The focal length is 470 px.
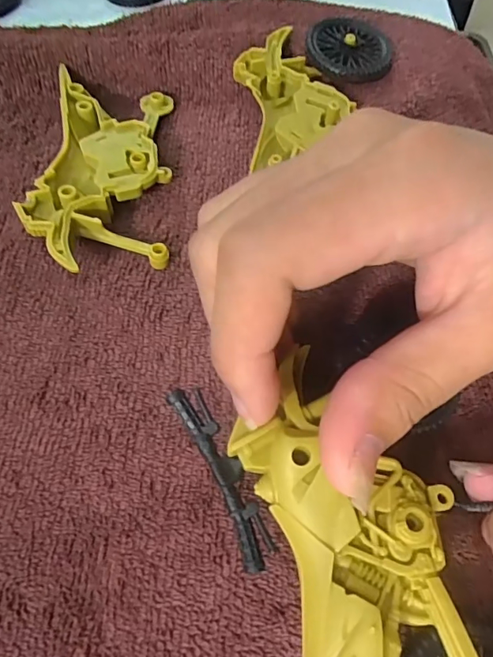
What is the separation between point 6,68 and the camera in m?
0.219

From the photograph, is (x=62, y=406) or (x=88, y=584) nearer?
(x=88, y=584)

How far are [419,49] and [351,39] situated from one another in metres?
0.037

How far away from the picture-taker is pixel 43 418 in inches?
5.84

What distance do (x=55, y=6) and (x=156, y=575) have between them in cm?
28.8

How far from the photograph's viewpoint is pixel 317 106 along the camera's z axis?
20.2cm

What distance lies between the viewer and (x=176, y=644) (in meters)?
0.116

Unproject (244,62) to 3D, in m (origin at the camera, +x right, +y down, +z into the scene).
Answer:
(-0.001, -0.113, 0.209)

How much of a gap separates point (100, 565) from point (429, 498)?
0.291 ft

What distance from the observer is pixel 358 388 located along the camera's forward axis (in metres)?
0.104

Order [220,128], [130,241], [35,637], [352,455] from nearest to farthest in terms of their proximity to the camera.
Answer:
1. [352,455]
2. [35,637]
3. [130,241]
4. [220,128]

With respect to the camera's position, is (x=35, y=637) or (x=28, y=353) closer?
(x=35, y=637)

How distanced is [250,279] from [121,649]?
0.324ft

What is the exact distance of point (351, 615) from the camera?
98 millimetres

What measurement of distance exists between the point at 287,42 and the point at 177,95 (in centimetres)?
5.6

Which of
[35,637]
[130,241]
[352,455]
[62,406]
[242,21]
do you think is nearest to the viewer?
[352,455]

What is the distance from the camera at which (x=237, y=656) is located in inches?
4.50

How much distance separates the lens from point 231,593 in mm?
122

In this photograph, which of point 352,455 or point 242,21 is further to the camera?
point 242,21

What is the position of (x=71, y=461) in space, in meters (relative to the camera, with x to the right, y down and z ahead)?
(-0.052, 0.040, 0.141)

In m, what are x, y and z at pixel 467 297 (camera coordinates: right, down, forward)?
(0.051, -0.007, 0.109)

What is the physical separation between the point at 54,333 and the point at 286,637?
0.118 metres

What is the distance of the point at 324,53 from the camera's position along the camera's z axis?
8.44 inches
